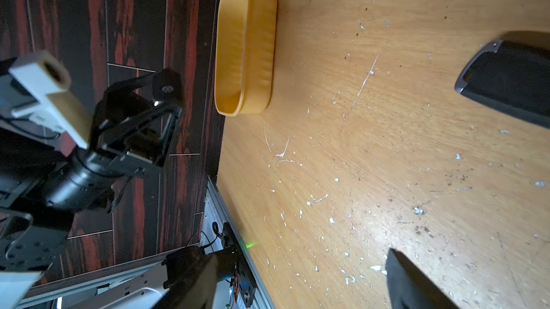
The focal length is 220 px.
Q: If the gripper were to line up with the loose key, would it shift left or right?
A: Right.
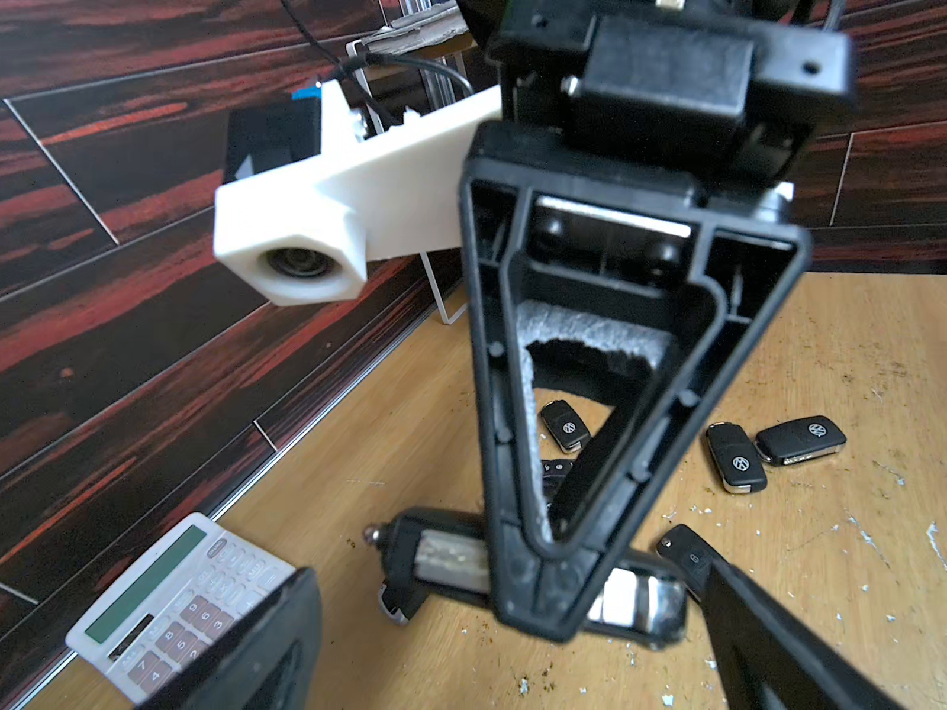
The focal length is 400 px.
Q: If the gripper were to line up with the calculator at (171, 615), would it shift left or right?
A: Left.
